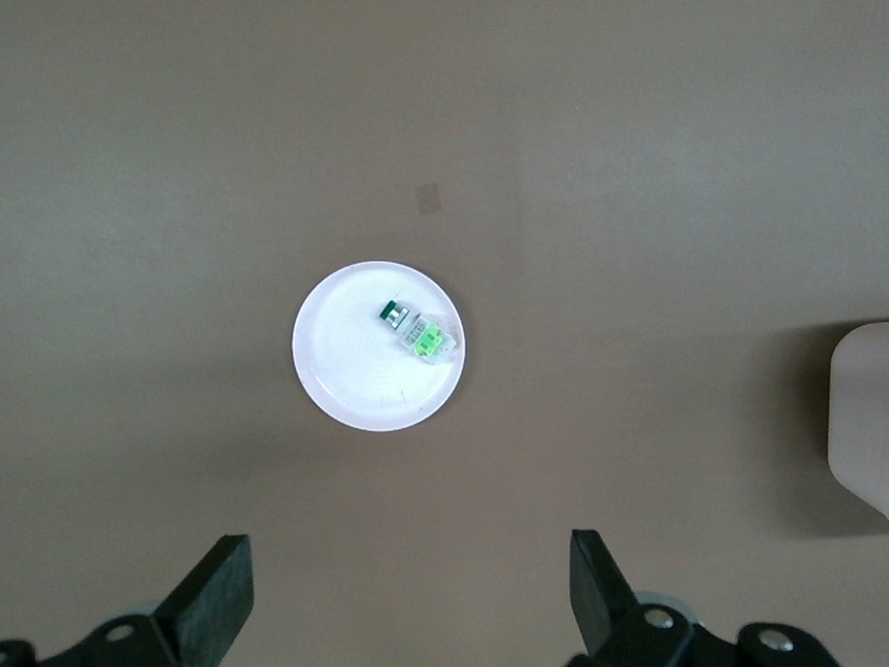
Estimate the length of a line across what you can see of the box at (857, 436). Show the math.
Actual size ~ 17.7 cm
Edges: (857, 328), (857, 496)
Size in the image = 496 - 328 = 168 px
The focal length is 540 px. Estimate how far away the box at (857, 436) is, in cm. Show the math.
Distance = focal length * actual size / size in the image = 540 * 17.7 / 168 = 56.9 cm
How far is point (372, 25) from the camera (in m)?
0.543
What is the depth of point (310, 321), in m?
0.580
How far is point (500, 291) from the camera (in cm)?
58.3
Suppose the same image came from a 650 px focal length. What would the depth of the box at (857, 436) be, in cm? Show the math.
Distance = focal length * actual size / size in the image = 650 * 17.7 / 168 = 68.5 cm
